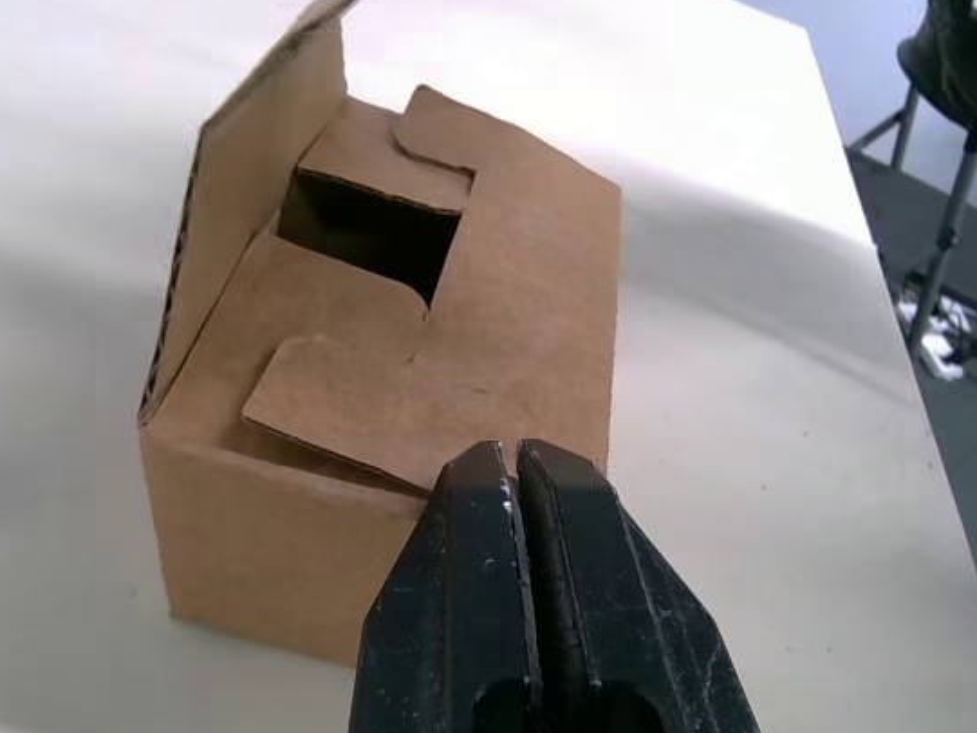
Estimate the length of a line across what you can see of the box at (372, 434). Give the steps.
Real size ≈ 12.4 cm
Edge pixels: (325, 658), (444, 96)
Apparent size = sqrt((444 - 325)^2 + (658 - 96)^2) = 574 px
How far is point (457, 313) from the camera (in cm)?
12.0
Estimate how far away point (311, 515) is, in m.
0.102
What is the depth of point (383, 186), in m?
0.143
